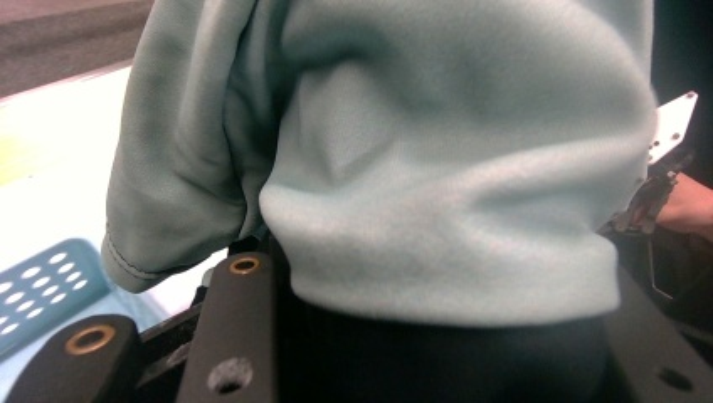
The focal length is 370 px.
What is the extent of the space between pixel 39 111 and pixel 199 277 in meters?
0.258

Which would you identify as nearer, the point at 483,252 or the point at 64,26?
the point at 483,252

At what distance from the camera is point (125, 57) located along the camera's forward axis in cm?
131.1

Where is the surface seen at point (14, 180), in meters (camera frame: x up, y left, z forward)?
(0.019, 0.303, 0.321)

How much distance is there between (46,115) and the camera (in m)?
0.380

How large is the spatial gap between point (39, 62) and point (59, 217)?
1.257m

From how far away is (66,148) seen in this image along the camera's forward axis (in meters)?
0.369

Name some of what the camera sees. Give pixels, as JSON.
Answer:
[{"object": "green fabric", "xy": [438, 158]}]

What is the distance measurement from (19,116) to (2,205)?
11.9cm

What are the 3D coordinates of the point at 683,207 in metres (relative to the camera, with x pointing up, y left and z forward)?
(-0.006, -0.361, 0.399)

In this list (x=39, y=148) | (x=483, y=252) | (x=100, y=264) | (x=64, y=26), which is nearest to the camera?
(x=483, y=252)

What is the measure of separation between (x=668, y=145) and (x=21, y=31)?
5.764 ft

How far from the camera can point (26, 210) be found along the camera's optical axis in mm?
311

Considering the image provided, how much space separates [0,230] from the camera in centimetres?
29.8

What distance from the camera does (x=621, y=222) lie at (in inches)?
15.17

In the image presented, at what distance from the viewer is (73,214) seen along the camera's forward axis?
322 millimetres

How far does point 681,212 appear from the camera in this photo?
1.318 ft

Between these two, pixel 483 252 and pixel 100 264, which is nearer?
pixel 483 252
